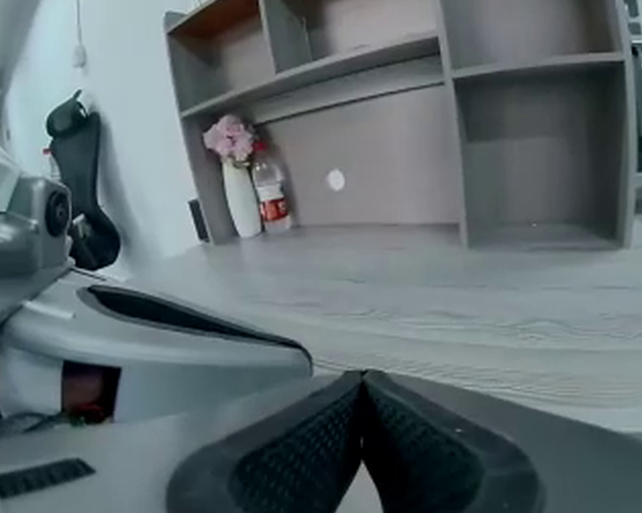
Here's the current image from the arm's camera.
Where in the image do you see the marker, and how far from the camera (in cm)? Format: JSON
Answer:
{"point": null, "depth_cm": null}
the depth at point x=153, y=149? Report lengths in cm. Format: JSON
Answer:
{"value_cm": 107.0}
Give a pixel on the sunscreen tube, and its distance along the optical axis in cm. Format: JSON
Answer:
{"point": null, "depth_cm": null}
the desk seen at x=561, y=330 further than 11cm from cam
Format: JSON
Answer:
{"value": true}
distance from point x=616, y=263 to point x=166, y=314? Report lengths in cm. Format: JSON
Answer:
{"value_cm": 48.3}
